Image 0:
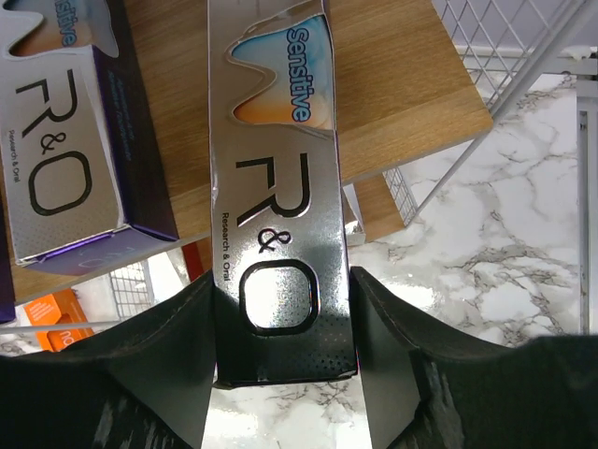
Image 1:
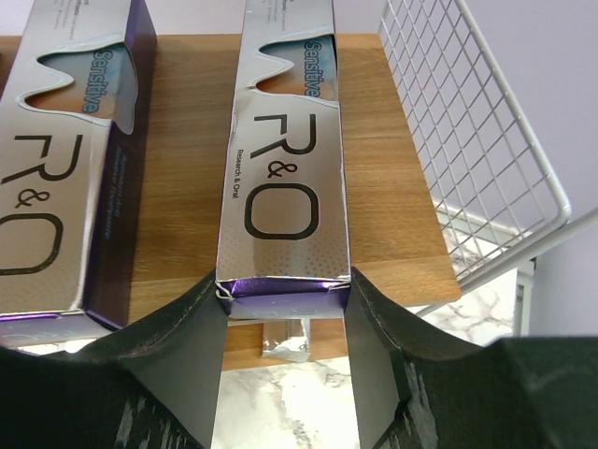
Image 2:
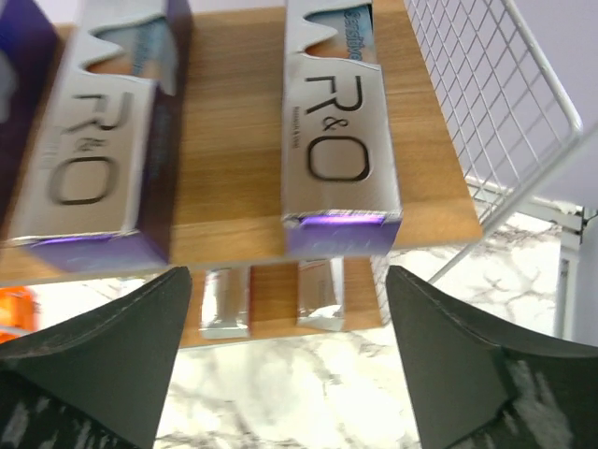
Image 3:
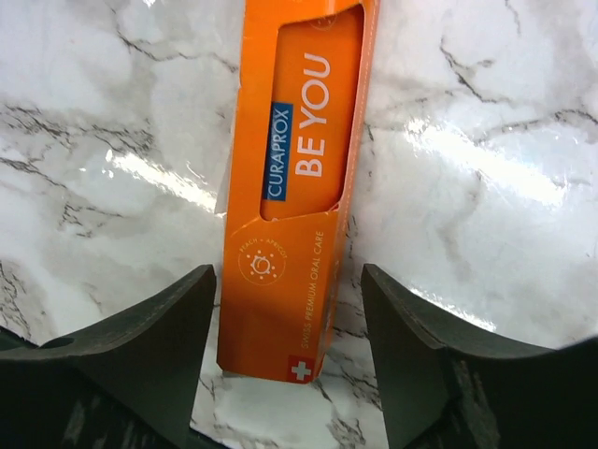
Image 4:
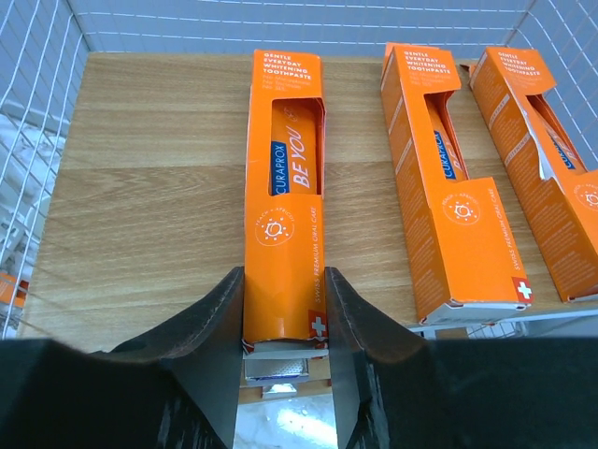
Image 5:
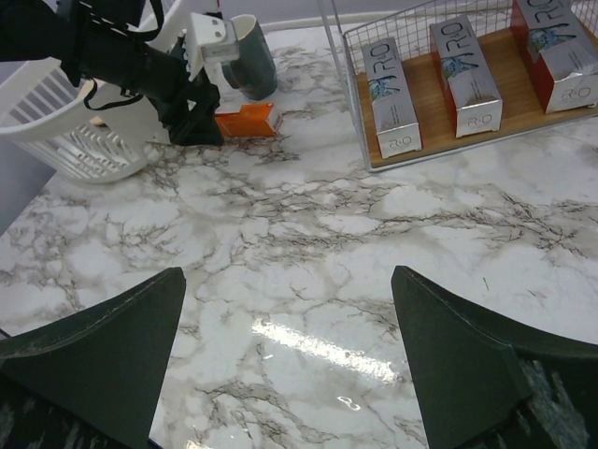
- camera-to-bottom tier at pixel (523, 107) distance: 42cm
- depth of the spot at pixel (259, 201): 50cm
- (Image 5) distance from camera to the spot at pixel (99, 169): 61cm
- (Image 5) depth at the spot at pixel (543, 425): 6cm
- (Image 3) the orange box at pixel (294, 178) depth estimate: 12cm
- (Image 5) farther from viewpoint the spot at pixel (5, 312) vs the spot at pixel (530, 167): the spot at pixel (5, 312)
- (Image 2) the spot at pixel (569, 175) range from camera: 45cm
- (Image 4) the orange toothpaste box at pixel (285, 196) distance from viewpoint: 15cm
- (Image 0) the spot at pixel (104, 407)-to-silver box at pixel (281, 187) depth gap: 8cm
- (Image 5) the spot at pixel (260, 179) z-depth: 52cm
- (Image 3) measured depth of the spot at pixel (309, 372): 13cm
